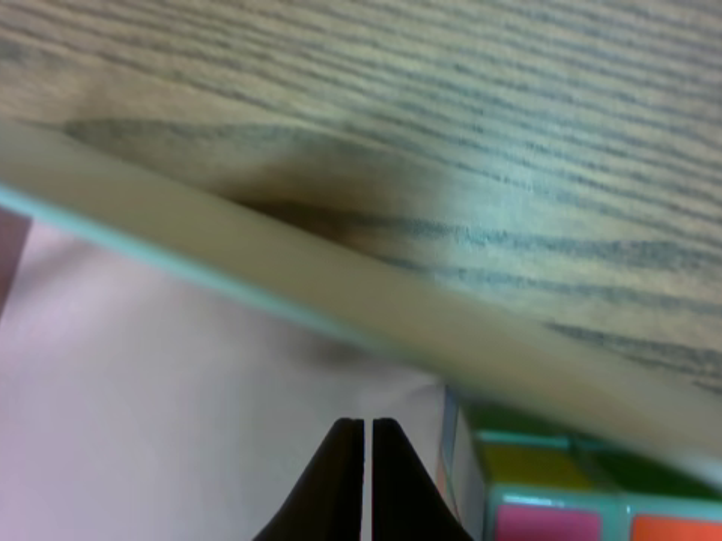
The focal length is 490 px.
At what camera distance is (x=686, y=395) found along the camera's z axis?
0.403ft

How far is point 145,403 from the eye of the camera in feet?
0.428

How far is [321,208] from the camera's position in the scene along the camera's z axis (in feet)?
0.416

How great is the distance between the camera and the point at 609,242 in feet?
0.406

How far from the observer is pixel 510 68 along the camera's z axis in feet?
0.401

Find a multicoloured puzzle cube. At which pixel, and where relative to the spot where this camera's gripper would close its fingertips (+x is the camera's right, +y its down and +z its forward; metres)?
(588,496), offset (0.036, 0.000, -0.020)

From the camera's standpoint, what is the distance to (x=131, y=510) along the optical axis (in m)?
0.133

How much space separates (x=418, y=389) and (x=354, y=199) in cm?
5.2

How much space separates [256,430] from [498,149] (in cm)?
9.7

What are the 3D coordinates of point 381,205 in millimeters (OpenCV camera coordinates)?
(5, -17, 126)

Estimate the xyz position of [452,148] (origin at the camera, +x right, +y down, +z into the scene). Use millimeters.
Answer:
(23, -31, 124)

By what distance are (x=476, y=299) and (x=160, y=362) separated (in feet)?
0.279

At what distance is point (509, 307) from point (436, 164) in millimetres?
41

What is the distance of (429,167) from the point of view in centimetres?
12.5

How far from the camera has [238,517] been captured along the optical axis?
0.431 ft
